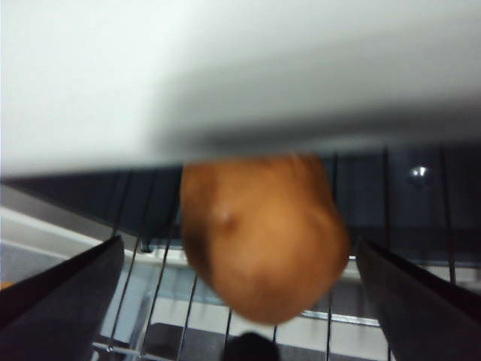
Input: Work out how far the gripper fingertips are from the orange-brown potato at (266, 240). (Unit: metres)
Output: 0.029
